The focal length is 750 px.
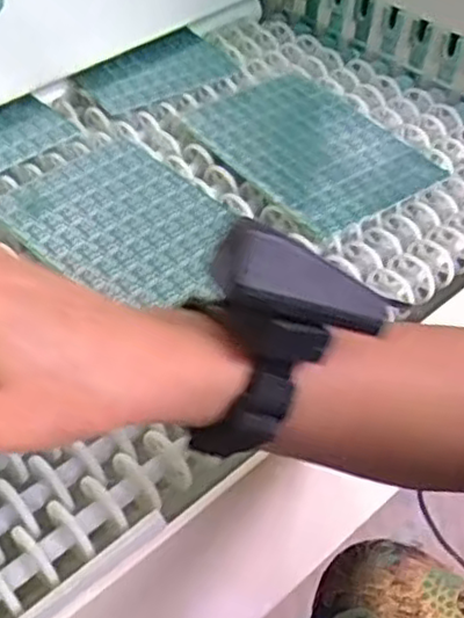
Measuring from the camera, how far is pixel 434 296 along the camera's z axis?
1.860 feet

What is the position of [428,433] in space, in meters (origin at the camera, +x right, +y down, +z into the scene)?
(0.087, 0.055, 0.333)

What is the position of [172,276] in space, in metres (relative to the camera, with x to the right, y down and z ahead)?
(-0.043, -0.023, 0.538)

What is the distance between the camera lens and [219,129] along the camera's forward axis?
670 millimetres

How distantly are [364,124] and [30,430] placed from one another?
1.690 ft

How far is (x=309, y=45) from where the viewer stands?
792 mm

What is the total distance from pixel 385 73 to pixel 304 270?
0.556m

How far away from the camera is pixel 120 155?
64.4 cm

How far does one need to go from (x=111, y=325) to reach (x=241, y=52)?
58.5 centimetres

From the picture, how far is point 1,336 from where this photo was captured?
23.9cm

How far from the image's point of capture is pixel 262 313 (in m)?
0.271

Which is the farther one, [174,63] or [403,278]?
[174,63]

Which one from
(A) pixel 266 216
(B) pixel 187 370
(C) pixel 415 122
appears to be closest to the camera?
(B) pixel 187 370

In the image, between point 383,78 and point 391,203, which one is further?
point 383,78

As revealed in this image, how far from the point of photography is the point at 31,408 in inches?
9.62

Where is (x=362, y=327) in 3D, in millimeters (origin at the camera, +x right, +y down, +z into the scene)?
(50, 7, 288)

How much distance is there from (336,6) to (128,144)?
304 millimetres

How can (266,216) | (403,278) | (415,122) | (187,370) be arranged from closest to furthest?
(187,370)
(403,278)
(266,216)
(415,122)

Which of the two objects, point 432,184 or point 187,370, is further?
point 432,184

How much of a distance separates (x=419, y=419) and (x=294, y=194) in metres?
0.312

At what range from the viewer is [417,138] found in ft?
2.218

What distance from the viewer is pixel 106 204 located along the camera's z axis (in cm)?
59.5

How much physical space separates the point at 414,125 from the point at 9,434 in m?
0.546
